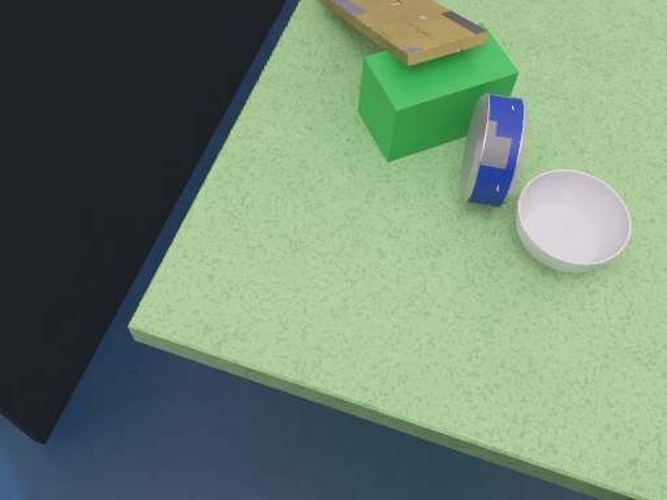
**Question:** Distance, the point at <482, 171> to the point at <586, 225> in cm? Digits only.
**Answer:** 11.0

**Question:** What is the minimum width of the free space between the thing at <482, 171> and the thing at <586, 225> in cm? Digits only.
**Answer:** 0.7

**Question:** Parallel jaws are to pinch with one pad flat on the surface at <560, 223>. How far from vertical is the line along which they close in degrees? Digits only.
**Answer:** 0

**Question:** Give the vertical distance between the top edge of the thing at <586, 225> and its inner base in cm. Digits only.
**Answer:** 2.9

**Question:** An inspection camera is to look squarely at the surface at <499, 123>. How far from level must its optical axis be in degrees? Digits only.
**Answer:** 79

